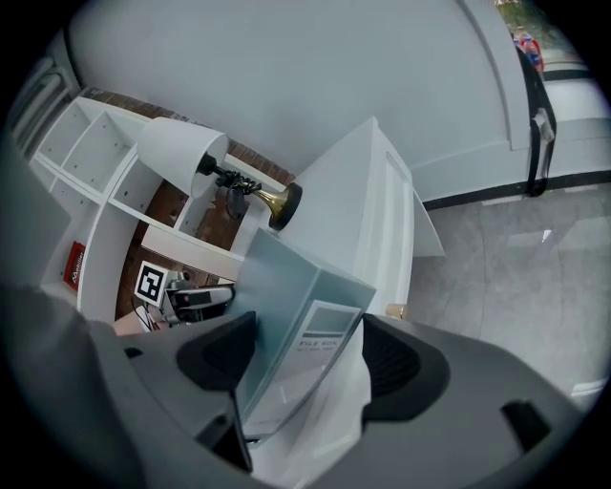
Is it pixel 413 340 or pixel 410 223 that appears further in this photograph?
pixel 410 223

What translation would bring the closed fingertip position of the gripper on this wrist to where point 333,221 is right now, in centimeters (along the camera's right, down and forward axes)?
(3.9, -8.4, 7.8)

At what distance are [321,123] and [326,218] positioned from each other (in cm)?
57.5

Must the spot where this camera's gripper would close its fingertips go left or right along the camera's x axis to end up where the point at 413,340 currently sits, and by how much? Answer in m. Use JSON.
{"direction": "right", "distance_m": 0.050}

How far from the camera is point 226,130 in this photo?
61.4 cm

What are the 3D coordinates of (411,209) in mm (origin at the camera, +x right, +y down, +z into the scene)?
(188, -64, 227)

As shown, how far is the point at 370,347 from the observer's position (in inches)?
2.87

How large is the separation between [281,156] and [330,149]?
582 millimetres

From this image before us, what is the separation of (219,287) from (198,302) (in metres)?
0.043

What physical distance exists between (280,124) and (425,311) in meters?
1.121

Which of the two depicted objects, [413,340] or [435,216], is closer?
[413,340]

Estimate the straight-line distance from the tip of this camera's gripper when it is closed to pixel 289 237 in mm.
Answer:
198

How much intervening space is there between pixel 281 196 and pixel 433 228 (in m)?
0.527

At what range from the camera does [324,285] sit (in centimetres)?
7.7

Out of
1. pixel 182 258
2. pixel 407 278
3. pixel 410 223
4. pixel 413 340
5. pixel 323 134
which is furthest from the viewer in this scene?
pixel 323 134

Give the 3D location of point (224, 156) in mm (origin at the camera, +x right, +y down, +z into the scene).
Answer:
(-217, -228, 308)

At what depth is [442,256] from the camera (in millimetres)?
556

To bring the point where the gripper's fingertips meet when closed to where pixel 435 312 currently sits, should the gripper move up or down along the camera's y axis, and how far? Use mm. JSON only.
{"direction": "down", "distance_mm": 264}

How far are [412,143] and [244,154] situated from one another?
85.5cm

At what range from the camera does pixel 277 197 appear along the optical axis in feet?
1.091

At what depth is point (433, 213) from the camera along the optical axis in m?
0.627

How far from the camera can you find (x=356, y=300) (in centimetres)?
8.9

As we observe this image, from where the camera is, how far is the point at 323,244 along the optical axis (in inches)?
7.30

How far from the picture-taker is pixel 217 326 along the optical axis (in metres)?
0.053

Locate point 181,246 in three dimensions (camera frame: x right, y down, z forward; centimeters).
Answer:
(-32.8, 0.6, 30.2)

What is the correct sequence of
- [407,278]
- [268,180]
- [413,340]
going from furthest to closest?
[268,180]
[407,278]
[413,340]

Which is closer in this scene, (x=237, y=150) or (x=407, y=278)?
(x=407, y=278)
